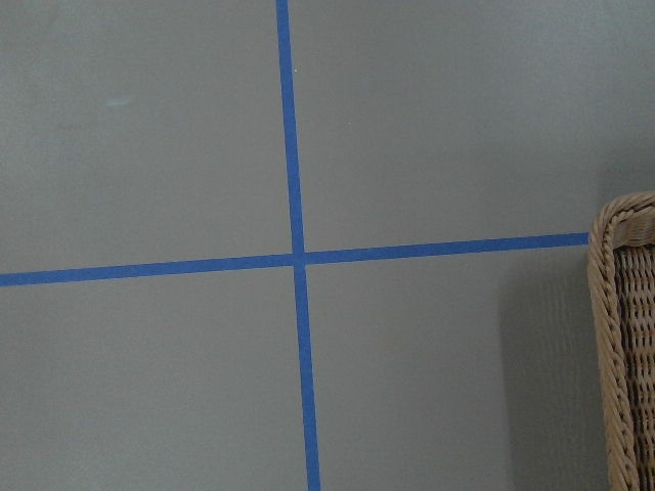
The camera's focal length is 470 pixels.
Operator: From where this photo was taken, how far away is the spot at (46,84)? Reply in plain English.
Robot: In this image, the depth of the spot at (46,84) is roughly 0.413 m.
Operator: From where this photo was taken, how far away is the spot at (118,448)? Reply in plain English.
Robot: In this image, the depth of the spot at (118,448) is roughly 0.386 m.
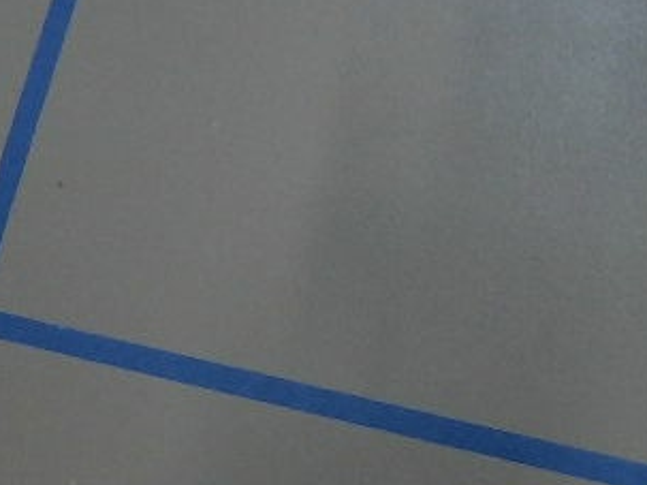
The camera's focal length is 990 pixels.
Operator: From where this photo was taken, how far away is the spot at (127,374)? Reply in plain English.
Robot: In this image, the depth of the spot at (127,374) is roughly 0.364 m.
Operator: From where this photo was taken, how far away is the spot at (20,171)? Reply in plain English.
Robot: In this image, the depth of the spot at (20,171) is roughly 0.388 m.
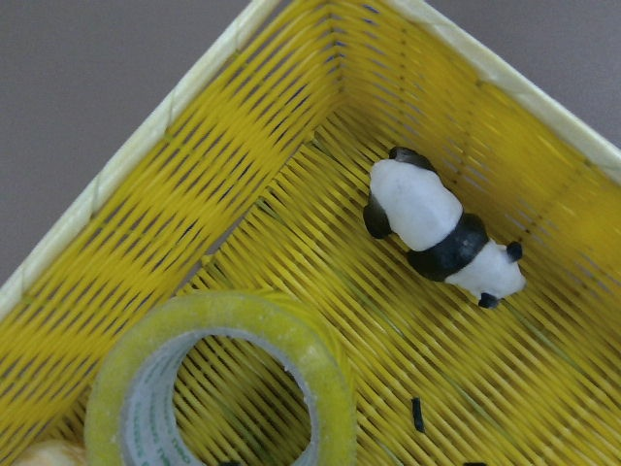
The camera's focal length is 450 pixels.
Operator: From where this photo was taken, how far away is the spot at (442,87)? Reply in plain English.
Robot: In this image, the depth of the spot at (442,87) is roughly 0.181 m.
Operator: From where this photo was taken, how far away is the spot at (358,376)? Reply in plain English.
Robot: In this image, the depth of the spot at (358,376) is roughly 0.224 m.
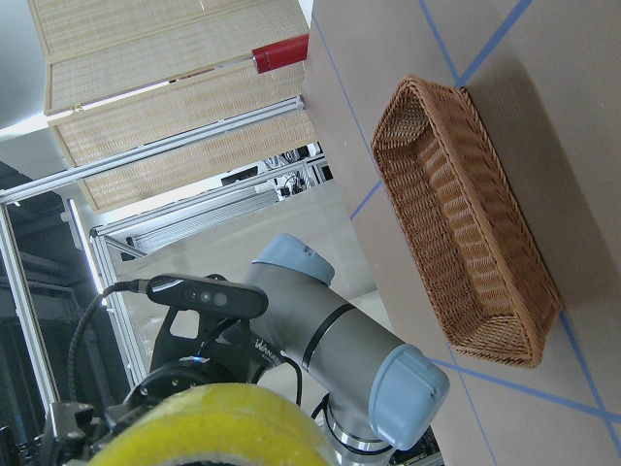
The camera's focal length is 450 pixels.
Operator: From where this photo was taken, how far away is the spot at (254,293)? Reply in plain English.
Robot: In this image, the depth of the spot at (254,293) is roughly 0.322 m.
Operator: From where this photo was taken, how far away is the spot at (618,409)? Reply in plain English.
Robot: In this image, the depth of the spot at (618,409) is roughly 0.464 m.
